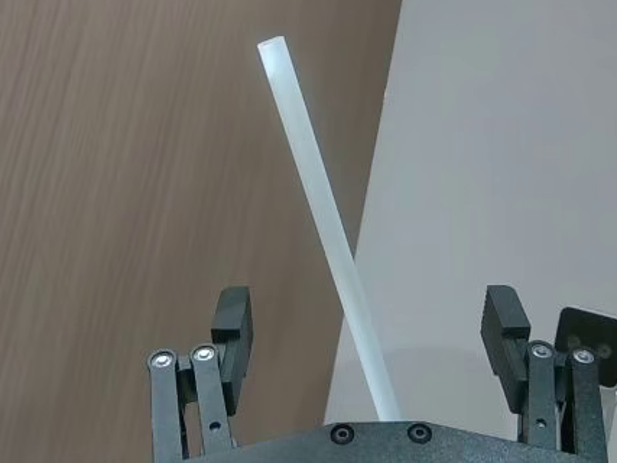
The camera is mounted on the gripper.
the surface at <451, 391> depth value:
82 cm
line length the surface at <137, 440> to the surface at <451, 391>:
46 cm
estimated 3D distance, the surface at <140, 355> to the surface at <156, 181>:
15 cm
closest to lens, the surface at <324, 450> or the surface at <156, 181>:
the surface at <324, 450>
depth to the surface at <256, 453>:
13 cm
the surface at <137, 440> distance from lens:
52 cm
